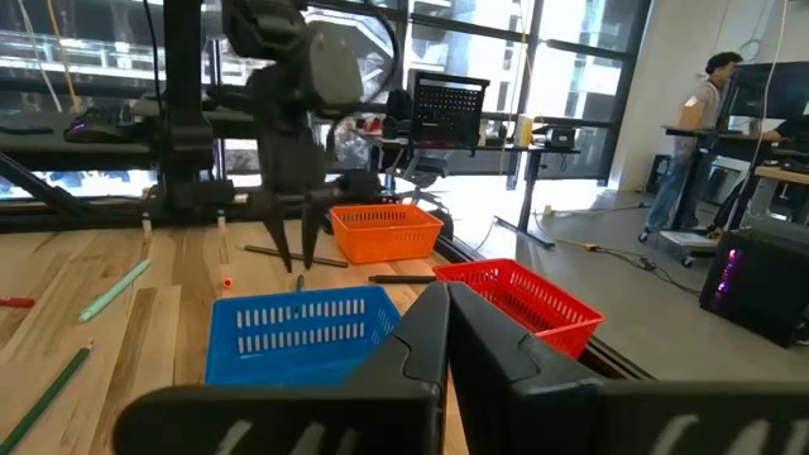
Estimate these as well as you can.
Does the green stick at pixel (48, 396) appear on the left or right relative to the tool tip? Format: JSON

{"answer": "left"}

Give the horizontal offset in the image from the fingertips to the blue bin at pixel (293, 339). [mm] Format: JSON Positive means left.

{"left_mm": 119}

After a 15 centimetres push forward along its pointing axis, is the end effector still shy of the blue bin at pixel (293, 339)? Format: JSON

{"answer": true}

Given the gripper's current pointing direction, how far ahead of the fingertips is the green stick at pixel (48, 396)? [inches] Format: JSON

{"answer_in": 5.5}

